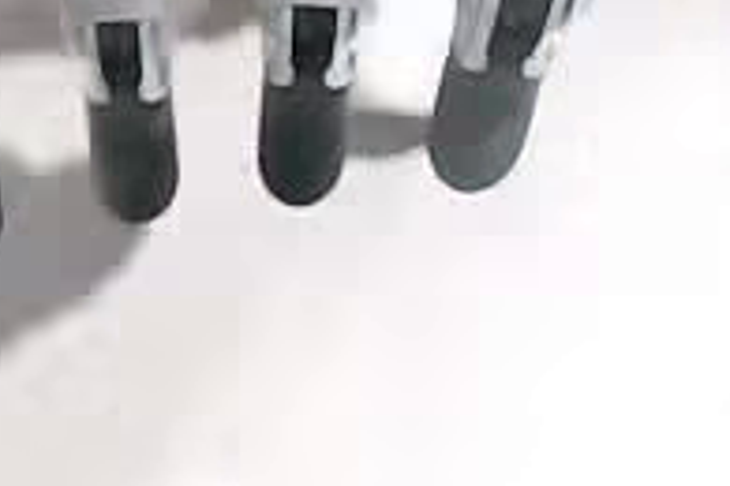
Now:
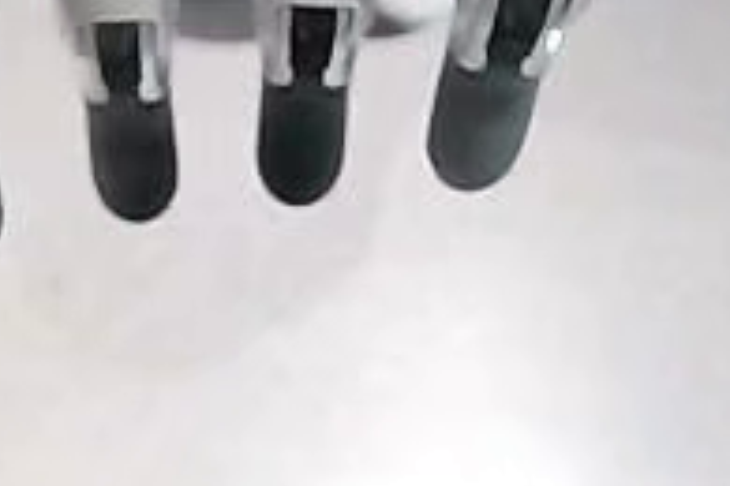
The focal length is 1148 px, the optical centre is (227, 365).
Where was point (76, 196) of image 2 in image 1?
hidden
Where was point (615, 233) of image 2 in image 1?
out of view
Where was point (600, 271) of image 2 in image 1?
[686, 36]
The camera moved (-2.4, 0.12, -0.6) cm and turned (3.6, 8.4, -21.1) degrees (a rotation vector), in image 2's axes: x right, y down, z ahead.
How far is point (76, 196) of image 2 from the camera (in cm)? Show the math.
In image 1: hidden, so can't triangulate
Depth by eye ≈ 71.1 cm
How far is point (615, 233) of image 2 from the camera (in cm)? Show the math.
In image 1: out of view, so can't triangulate
Depth by eye ≈ 75.8 cm
